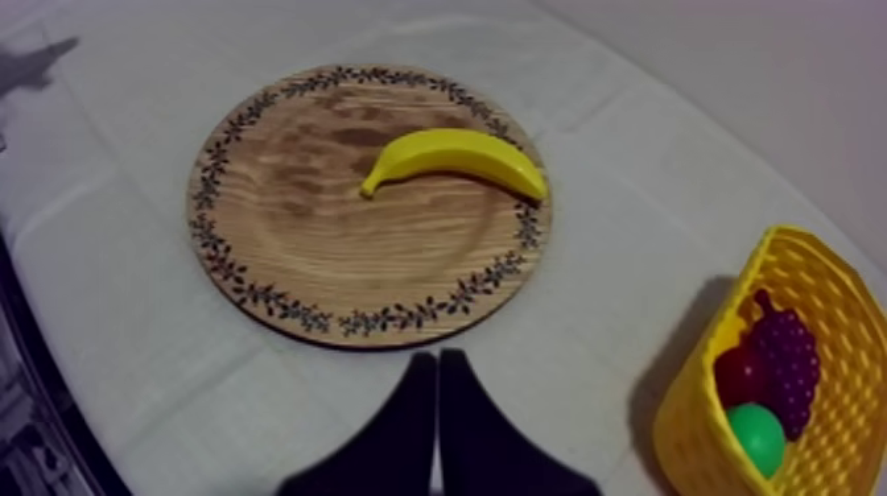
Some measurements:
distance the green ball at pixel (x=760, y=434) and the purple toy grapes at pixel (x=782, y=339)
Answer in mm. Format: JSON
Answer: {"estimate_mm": 97}
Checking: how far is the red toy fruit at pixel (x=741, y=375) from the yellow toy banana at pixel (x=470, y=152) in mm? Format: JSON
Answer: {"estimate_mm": 279}
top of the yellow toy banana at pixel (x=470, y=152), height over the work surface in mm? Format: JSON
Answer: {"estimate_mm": 40}
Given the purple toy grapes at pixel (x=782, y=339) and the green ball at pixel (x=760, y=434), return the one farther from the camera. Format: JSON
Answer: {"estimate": "purple toy grapes"}
